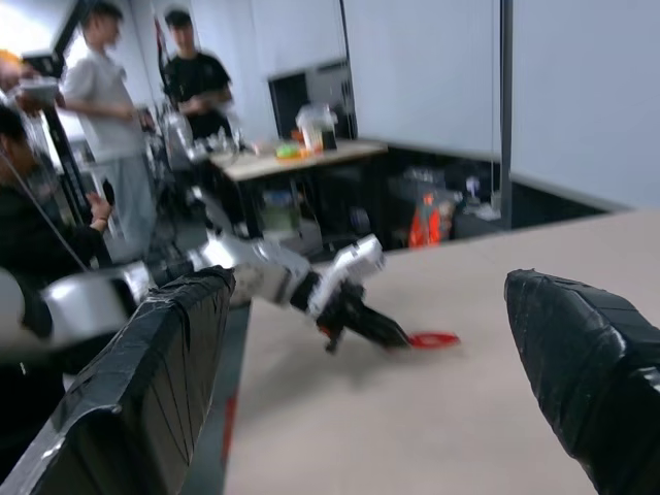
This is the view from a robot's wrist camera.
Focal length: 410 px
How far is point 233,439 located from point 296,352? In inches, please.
Roughly 5.2 inches
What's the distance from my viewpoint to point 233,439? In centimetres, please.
Roughly 37.8 centimetres
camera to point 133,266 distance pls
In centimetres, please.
Roughly 40.5 centimetres
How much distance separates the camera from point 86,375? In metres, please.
Roughly 0.061 metres
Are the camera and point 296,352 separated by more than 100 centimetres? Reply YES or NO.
NO
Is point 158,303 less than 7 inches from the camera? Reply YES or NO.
YES
